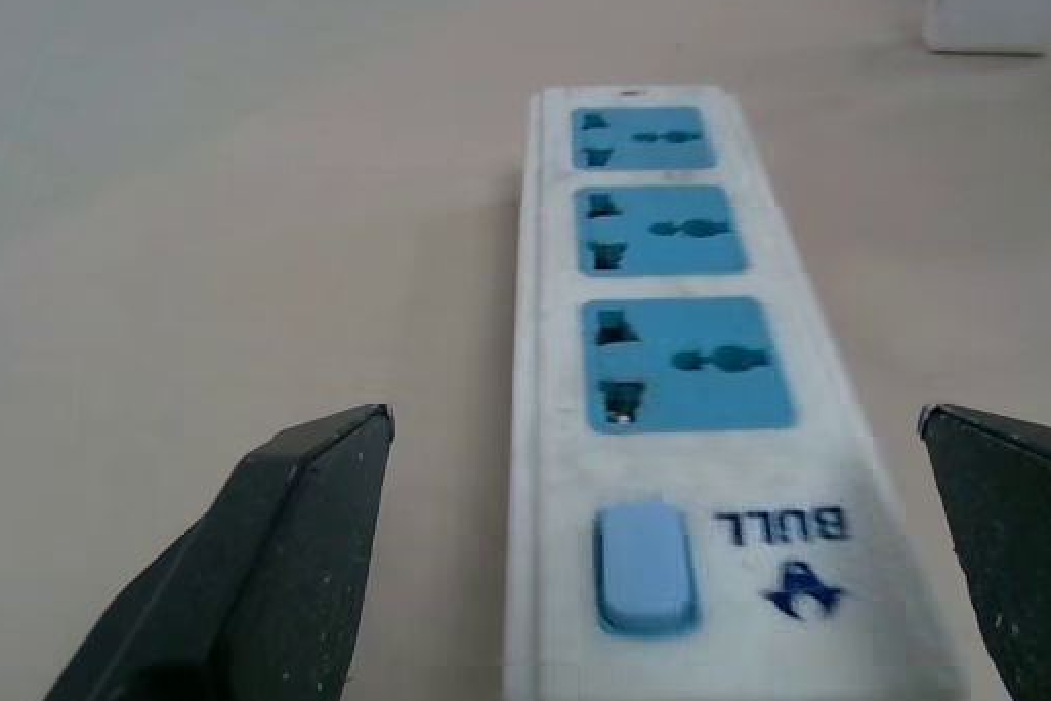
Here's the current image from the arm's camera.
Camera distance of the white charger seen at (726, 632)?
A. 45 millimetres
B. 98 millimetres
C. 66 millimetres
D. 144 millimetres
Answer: B. 98 millimetres
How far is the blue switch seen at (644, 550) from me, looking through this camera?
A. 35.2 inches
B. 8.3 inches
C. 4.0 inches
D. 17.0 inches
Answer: C. 4.0 inches
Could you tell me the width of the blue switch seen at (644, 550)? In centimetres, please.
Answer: 1.2 centimetres
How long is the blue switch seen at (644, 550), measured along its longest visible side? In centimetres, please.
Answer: 1.8 centimetres
